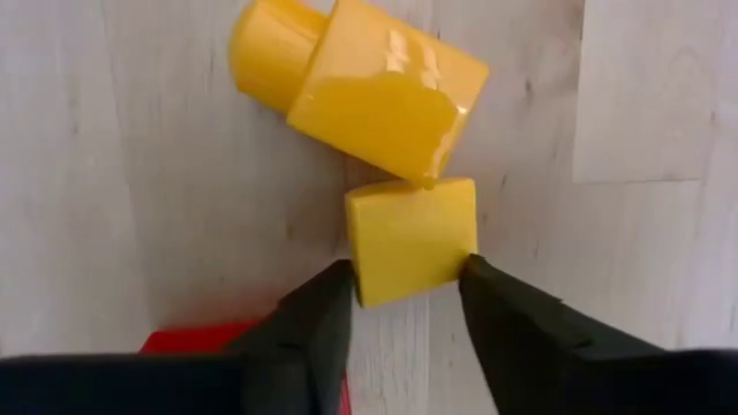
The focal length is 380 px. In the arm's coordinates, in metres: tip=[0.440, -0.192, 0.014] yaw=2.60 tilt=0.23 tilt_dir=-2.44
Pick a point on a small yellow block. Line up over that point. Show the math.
Small yellow block: at (412, 238)
Spot straight below the gripper: (407, 272)
Gap right in the picture ≈ -0.001 m
Gap up in the picture ≈ 0.013 m
Picture right, in the arm's axes = (cos(yaw), sin(yaw)) = (cos(2.60), sin(2.60)) = (-0.857, 0.516)
Picture up, in the arm's axes = (-sin(yaw), cos(yaw)) = (-0.516, -0.857)
Move = gap right * picture right + gap up * picture up = -0.001 * (-0.857, 0.516) + 0.013 * (-0.516, -0.857) = (-0.006, -0.012) m
New position = tip + move = (0.440, -0.192) + (-0.006, -0.012) = (0.434, -0.204) m
Length of the move = sqrt((-0.006)^2 + (-0.012)^2) = 0.013 m
Lined up to begin with (within 0.02 m)? 0.013 < 0.02, so yes
